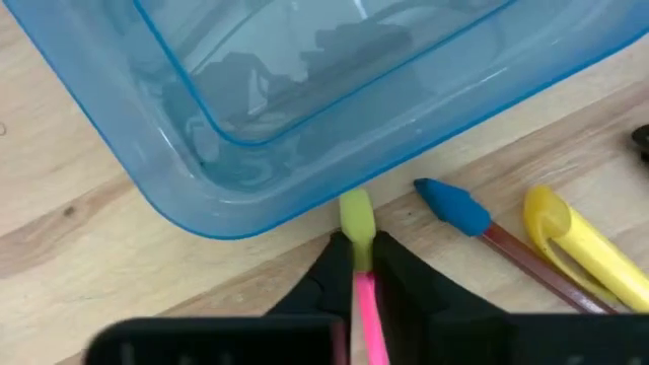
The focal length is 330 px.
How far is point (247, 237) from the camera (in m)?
0.114
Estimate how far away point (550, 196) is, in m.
0.105
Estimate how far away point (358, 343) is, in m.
0.125
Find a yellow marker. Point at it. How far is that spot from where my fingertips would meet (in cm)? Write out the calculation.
Where the fingertips would meet: pixel (357, 243), depth ≈ 11.0 cm
Yellow marker: pixel (555, 223), depth ≈ 10.4 cm
Forward = object depth − fingertip depth = 10.4 − 11.0 = -0.6 cm
Right of the fingertips ≈ 6.3 cm
Down from the fingertips ≈ -0.7 cm
Straight-line distance = √(forward² + right² + down²) = √((-0.6)² + 6.3² + (-0.7)²) = 6.4 cm
